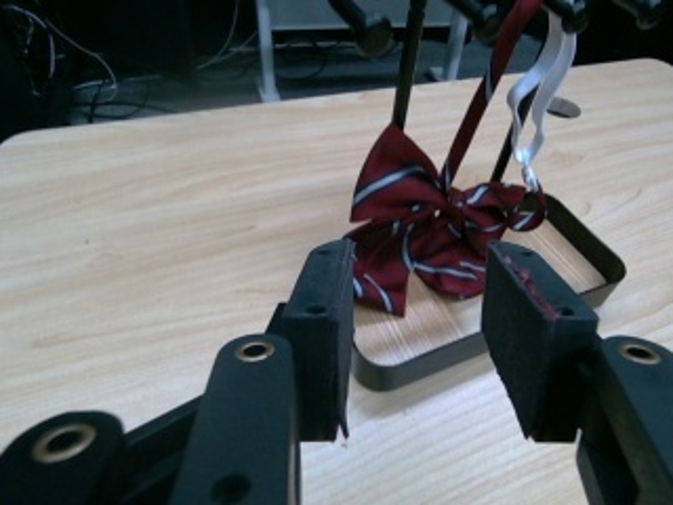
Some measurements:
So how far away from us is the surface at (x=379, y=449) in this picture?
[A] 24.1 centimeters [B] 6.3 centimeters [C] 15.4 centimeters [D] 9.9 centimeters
A
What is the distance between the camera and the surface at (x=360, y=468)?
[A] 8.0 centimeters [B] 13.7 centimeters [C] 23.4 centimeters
C
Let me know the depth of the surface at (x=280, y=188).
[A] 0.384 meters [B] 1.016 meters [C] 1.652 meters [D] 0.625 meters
A
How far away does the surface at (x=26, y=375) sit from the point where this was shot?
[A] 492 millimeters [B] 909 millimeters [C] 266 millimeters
C
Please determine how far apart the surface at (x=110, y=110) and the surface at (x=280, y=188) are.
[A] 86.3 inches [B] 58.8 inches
B
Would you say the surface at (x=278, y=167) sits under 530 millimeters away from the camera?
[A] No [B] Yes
B
